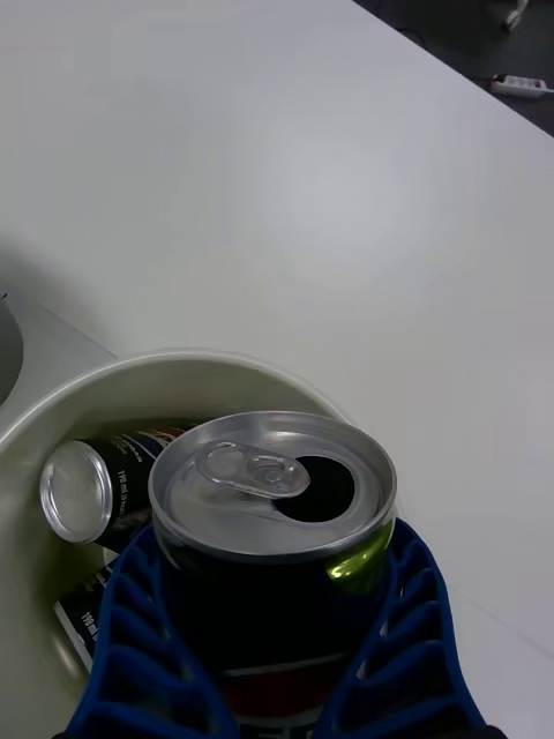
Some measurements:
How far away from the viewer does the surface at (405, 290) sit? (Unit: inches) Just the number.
20.2
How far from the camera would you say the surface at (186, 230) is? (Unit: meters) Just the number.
0.490
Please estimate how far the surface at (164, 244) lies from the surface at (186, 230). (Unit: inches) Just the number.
1.1
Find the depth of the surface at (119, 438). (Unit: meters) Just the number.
0.247
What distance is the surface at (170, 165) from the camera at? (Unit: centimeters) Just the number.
50.8
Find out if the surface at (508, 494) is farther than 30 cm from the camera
Yes.
